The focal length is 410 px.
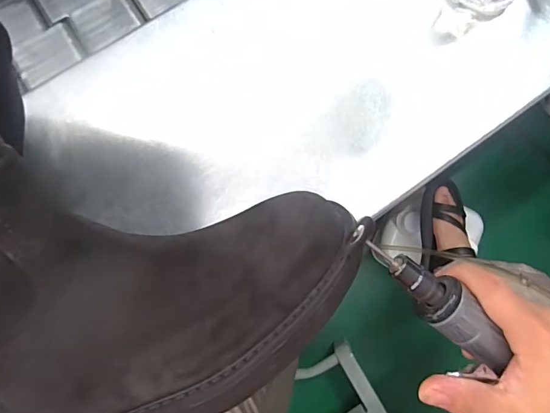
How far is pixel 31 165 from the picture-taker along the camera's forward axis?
0.352 metres

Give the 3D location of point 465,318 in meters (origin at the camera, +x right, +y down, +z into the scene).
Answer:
(0.116, 0.067, 0.243)

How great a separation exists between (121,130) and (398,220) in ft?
1.932

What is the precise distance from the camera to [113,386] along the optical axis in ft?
0.729

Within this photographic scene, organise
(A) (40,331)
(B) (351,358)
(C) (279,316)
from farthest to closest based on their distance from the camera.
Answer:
1. (B) (351,358)
2. (C) (279,316)
3. (A) (40,331)

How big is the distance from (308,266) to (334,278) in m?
0.018

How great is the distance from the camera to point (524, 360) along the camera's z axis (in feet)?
0.752

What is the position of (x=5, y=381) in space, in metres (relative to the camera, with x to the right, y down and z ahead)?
(-0.116, 0.075, 0.212)

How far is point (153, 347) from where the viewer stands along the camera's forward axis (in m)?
0.222

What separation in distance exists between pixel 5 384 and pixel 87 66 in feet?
0.806

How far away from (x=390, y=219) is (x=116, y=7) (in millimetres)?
604

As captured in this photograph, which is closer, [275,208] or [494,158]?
[275,208]

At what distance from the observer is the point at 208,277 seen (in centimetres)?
23.9

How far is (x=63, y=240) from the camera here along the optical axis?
0.208 meters

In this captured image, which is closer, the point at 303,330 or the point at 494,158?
the point at 303,330

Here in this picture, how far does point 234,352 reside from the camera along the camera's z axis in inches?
9.14

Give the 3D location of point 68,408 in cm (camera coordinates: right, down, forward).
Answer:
(-9.2, 9.1, 21.8)

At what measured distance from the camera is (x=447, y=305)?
245 mm

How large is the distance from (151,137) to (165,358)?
0.190m

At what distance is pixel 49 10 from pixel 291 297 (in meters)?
0.382

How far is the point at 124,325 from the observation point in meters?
0.221

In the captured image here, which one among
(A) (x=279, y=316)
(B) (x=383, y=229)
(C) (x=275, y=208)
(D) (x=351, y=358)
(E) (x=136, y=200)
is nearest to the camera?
(A) (x=279, y=316)

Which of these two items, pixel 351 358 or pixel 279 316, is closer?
pixel 279 316
